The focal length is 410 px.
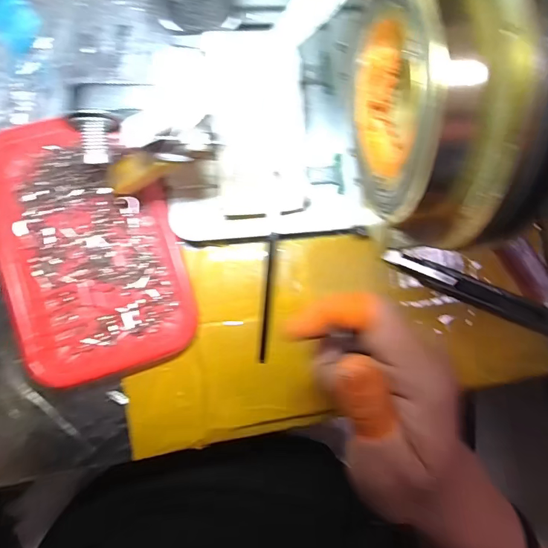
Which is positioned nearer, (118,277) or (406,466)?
(406,466)

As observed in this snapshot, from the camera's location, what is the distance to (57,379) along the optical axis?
0.898ft

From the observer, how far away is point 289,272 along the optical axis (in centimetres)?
29.8

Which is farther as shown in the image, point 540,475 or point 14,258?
point 540,475

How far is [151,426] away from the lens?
0.967ft

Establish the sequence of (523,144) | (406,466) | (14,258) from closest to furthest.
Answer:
(523,144)
(406,466)
(14,258)

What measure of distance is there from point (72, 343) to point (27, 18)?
0.756 feet

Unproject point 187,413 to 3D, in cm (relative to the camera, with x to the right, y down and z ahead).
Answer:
(-5.8, 9.4, 29.6)

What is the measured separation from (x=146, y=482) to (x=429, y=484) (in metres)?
0.238

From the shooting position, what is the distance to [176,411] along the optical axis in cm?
29.5

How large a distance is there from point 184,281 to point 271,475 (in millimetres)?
181

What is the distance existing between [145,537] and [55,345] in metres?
0.164

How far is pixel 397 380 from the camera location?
189 millimetres

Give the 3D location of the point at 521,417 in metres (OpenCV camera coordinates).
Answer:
(0.842, 0.483, 1.382)

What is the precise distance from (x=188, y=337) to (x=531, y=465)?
1588mm

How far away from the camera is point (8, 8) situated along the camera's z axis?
286mm

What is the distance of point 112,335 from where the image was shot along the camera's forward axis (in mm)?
291

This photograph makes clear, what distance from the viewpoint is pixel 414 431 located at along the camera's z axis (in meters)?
0.189

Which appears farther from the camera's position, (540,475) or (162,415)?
(540,475)

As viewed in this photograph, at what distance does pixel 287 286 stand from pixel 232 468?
0.164m

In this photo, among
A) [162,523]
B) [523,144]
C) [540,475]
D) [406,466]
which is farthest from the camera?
[540,475]

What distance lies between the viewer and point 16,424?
0.292 m

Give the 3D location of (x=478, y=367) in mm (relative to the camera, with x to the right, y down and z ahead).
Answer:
(164, 74, 324)
